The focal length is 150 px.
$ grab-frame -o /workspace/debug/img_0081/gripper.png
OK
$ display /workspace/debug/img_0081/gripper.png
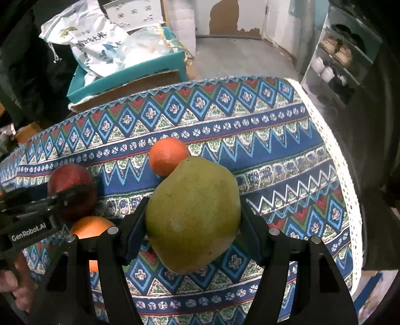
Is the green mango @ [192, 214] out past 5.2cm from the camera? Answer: Yes.
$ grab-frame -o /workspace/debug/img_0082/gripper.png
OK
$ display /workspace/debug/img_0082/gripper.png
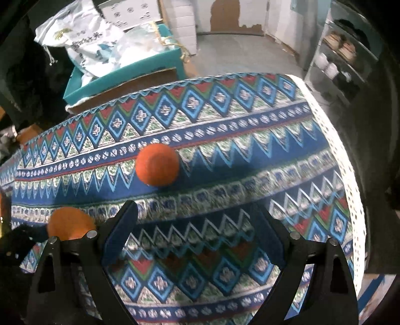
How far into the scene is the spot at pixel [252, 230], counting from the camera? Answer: 14.0cm.
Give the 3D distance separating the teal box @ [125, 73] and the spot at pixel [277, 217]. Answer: 41.5cm.
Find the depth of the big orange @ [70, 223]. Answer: 10.9cm.
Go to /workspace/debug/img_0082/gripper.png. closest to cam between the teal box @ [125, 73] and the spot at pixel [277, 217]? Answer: The spot at pixel [277, 217].
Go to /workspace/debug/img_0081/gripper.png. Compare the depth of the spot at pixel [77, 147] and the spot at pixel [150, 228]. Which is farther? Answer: The spot at pixel [77, 147].
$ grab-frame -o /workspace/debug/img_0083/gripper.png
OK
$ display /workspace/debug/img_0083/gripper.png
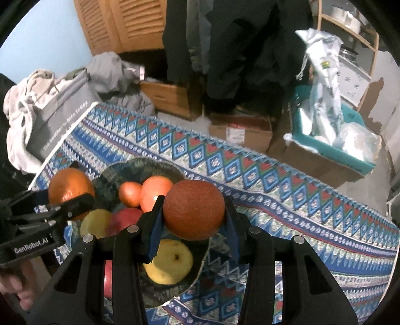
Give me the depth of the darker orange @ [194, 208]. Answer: 9.0cm.
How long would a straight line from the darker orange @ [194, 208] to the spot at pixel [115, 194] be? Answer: 24.7cm.
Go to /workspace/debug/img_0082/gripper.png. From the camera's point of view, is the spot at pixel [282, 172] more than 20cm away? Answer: No.
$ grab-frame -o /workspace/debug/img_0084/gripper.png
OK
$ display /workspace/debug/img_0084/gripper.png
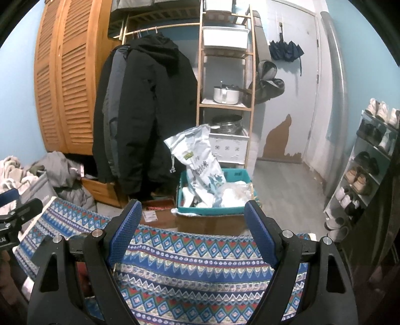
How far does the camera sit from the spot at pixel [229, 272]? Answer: 34.9cm.
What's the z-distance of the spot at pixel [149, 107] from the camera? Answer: 60.1cm.
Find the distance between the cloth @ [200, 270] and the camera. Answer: 35.9cm.
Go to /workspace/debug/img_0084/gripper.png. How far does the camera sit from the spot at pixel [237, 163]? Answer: 84.6cm.
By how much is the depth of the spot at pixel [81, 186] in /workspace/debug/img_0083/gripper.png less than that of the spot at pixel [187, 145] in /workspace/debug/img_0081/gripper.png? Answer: 6.2cm.
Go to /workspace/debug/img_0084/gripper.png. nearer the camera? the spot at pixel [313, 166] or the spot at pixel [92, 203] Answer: The spot at pixel [92, 203].
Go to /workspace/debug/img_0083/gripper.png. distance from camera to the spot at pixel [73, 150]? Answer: 34.4cm.
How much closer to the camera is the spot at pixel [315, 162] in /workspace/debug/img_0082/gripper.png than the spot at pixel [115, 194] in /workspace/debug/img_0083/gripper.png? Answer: 13.5cm.
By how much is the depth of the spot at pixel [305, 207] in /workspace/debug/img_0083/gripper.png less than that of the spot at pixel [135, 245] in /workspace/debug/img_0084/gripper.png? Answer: 20.6cm.
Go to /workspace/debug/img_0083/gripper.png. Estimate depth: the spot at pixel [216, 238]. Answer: 20.5cm.
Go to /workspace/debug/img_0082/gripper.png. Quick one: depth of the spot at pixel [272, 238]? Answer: 7.2cm.
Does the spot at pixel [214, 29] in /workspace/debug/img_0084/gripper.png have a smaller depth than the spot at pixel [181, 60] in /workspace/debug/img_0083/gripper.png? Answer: No.
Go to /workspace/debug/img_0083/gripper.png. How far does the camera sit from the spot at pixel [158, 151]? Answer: 31.0cm.
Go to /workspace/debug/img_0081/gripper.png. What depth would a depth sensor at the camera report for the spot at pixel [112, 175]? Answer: 18.6cm.
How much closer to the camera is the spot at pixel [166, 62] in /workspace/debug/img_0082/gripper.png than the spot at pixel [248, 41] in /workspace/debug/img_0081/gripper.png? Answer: 78.4cm.
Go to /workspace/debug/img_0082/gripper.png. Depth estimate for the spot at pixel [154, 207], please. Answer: 16.2cm.
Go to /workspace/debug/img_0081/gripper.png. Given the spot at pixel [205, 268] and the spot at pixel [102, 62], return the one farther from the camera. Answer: The spot at pixel [102, 62].
